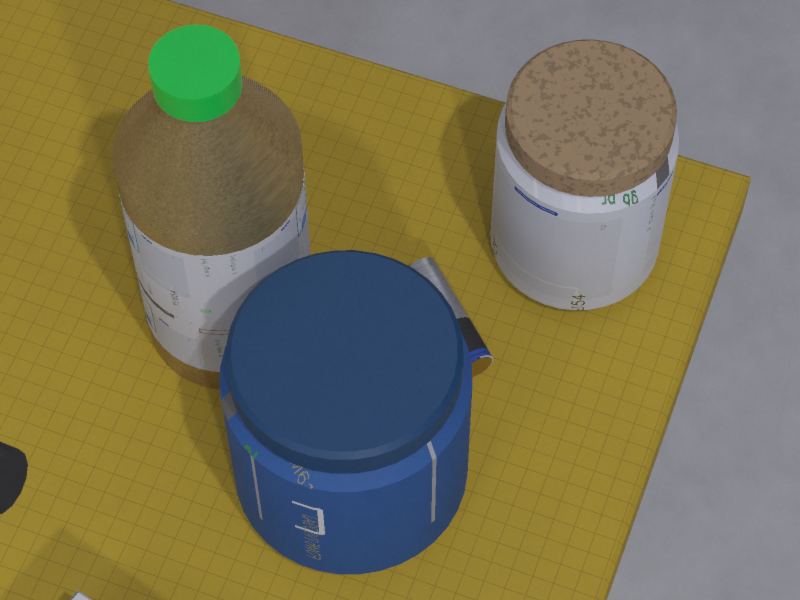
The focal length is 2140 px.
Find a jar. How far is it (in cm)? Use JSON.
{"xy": [347, 411], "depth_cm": 71.6}
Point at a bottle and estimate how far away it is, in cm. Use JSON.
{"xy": [206, 194], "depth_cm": 72.1}
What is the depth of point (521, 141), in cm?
77.2
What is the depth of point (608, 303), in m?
0.841
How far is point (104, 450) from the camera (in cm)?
81.9
